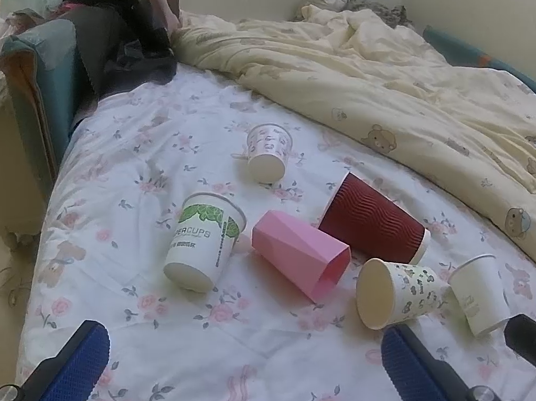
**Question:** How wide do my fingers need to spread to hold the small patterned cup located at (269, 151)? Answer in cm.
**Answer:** about 5.8cm

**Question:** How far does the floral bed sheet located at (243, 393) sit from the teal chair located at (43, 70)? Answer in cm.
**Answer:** about 49.1cm

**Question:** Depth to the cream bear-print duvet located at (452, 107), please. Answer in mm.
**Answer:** about 669mm

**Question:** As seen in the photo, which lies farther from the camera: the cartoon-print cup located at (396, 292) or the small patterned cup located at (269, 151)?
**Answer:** the small patterned cup

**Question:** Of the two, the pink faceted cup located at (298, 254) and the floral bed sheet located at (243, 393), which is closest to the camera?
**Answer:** the floral bed sheet

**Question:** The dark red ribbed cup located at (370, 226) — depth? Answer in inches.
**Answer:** about 13.7in

